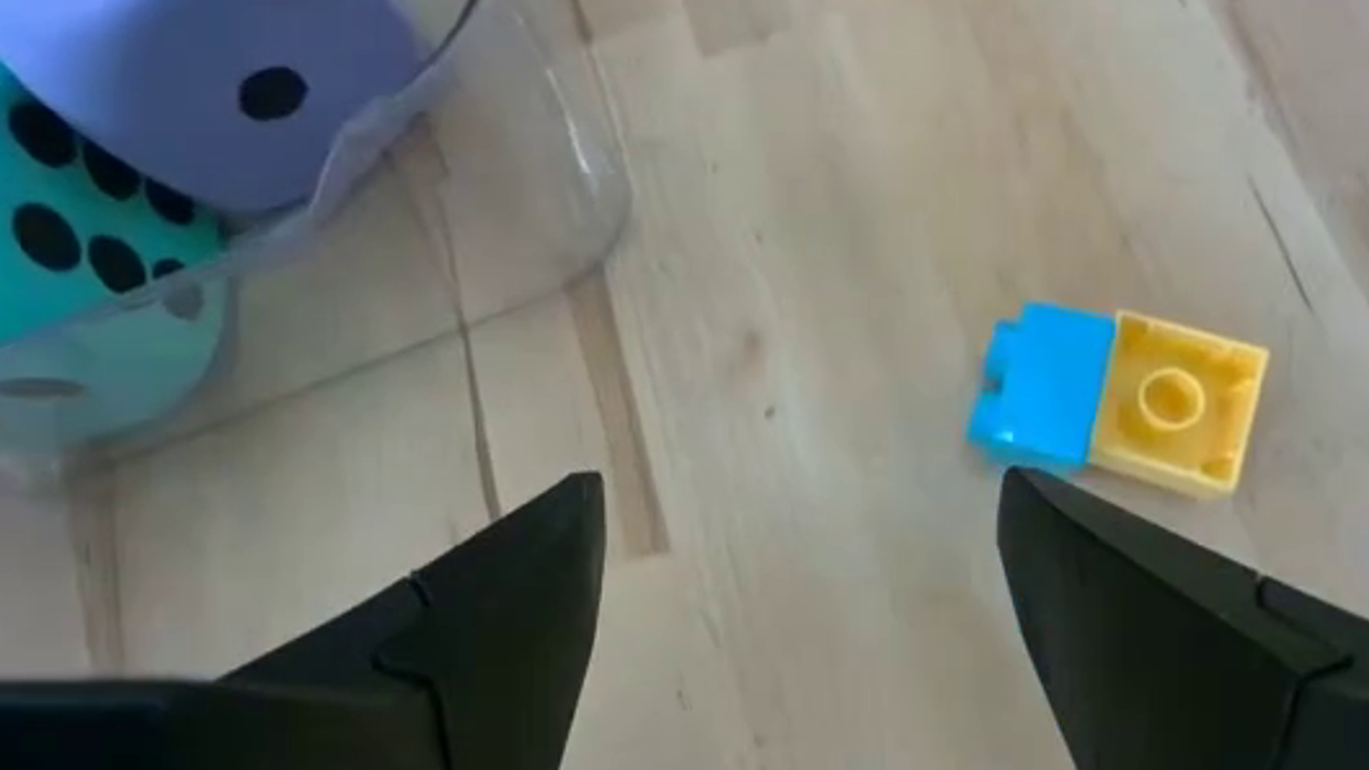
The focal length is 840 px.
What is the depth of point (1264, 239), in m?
0.203
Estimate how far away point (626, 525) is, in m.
0.217
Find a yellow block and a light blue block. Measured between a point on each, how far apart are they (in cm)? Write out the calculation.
Yellow block: pixel (1184, 375), depth ≈ 17.9 cm
Light blue block: pixel (1047, 350), depth ≈ 17.7 cm
Difference in the image plane ≈ 3.1 cm
Depth difference = 17.9 - 17.7 = 0.2 cm
Total distance = sqrt(difference in the image plane^2 + depth difference^2) = sqrt(3.1^2 + 0.2^2) = 3.1 cm
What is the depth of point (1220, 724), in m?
0.065
